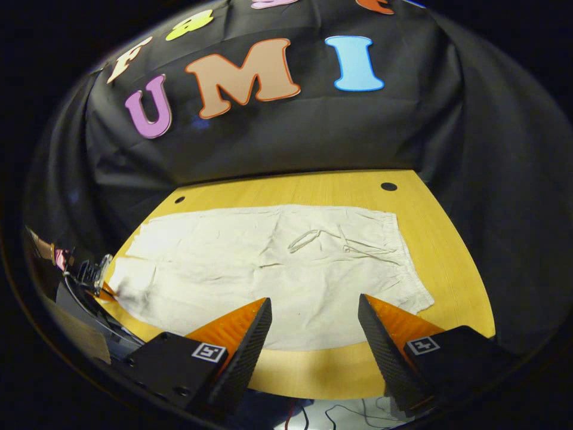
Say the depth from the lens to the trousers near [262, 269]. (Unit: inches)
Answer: 15.2
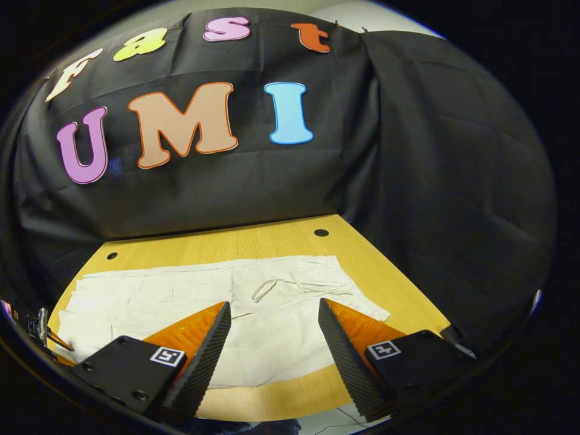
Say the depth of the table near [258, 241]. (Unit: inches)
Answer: 26.0
